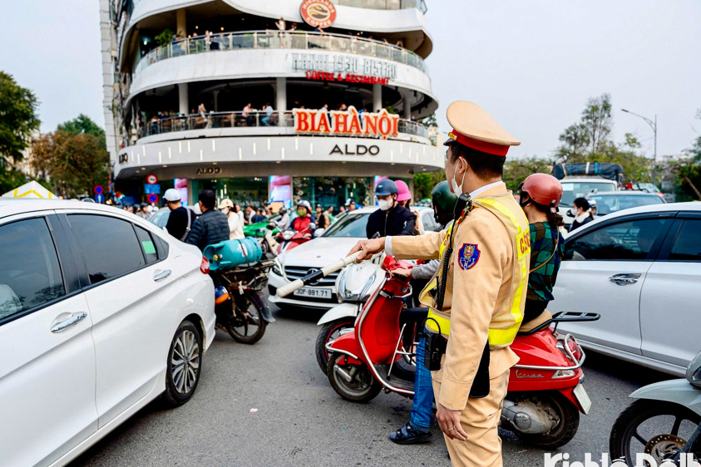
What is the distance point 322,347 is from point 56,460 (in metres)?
2.21

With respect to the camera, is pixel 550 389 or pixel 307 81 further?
pixel 307 81

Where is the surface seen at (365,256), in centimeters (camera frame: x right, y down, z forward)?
(8, 13, 257)

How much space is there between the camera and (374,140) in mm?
26093

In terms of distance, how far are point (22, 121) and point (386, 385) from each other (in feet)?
146

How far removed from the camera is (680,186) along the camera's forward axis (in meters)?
33.2

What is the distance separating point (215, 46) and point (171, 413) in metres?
24.5

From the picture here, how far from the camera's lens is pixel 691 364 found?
89.7 inches

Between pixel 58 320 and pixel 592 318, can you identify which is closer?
pixel 58 320

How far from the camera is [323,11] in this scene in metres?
27.0

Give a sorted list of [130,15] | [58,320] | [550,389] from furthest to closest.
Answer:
[130,15], [550,389], [58,320]

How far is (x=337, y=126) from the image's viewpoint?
82.7ft

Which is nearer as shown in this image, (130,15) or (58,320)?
(58,320)

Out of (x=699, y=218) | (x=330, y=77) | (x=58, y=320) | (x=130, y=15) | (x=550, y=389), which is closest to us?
(x=58, y=320)

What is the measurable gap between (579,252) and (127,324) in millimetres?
4165

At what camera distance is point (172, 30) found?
27.7 meters

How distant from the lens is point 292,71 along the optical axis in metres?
24.7

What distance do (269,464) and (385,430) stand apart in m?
0.93

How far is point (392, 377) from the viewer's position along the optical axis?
3.55m

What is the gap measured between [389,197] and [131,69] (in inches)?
1469

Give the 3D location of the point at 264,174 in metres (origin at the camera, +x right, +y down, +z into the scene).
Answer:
(-4.98, -3.39, 26.51)

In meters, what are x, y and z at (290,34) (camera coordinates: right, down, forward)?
(-3.24, -10.69, 24.80)

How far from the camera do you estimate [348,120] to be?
25.4 meters
